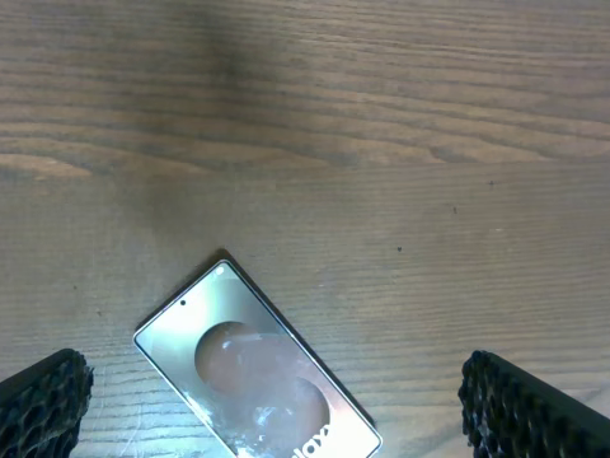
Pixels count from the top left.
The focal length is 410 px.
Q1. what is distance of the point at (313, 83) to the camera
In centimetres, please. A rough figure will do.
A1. 30

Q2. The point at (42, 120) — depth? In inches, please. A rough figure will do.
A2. 10

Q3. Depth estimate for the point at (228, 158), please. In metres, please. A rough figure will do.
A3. 0.28

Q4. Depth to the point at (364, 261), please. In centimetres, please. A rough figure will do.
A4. 29

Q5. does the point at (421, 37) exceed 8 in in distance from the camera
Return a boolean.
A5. true

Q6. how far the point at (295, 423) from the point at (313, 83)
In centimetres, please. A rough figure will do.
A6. 23

